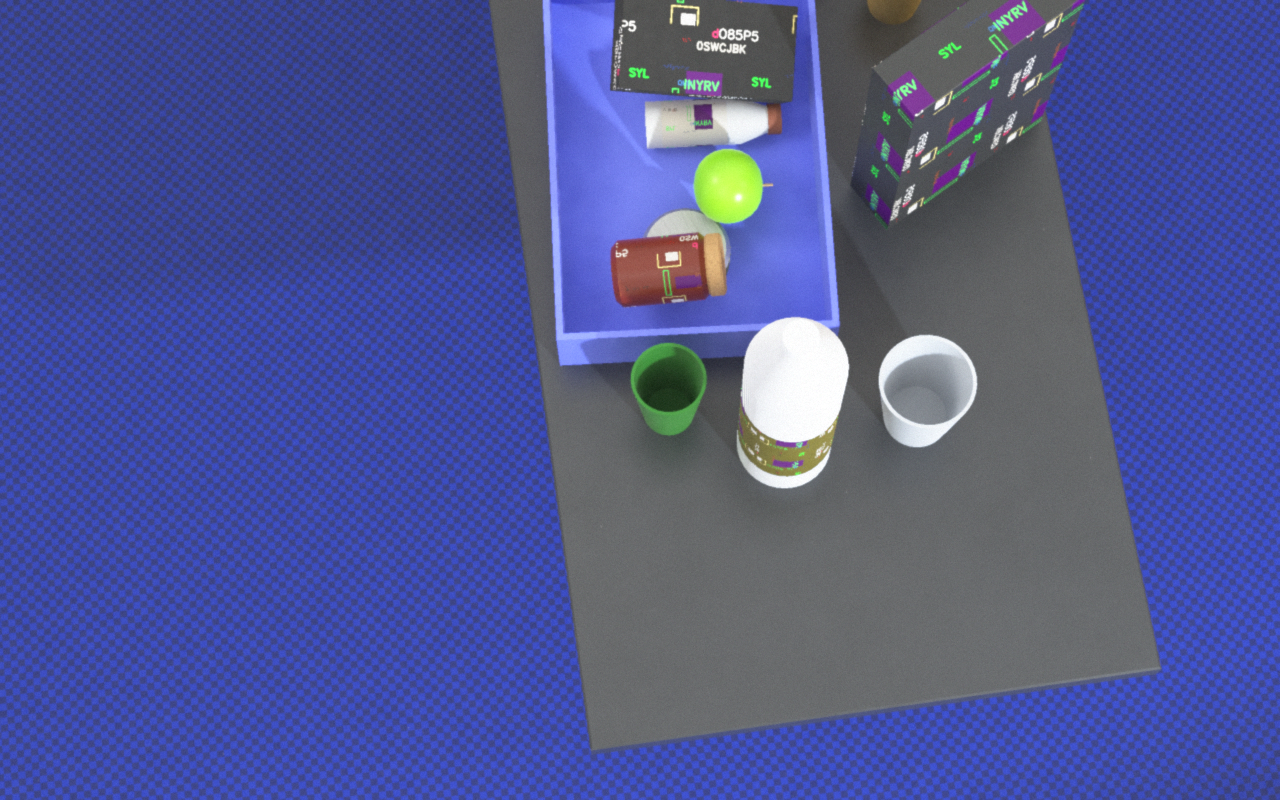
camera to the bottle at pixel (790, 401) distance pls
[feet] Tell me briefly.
The distance from the camera to the bottle at pixel (790, 401) is 6.6 feet.
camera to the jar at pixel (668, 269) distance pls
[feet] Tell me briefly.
The distance from the camera to the jar at pixel (668, 269) is 7.2 feet.
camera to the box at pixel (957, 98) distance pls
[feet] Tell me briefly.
The distance from the camera to the box at pixel (957, 98) is 6.9 feet.
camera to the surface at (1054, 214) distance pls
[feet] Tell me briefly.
The distance from the camera to the surface at (1054, 214) is 7.6 feet.
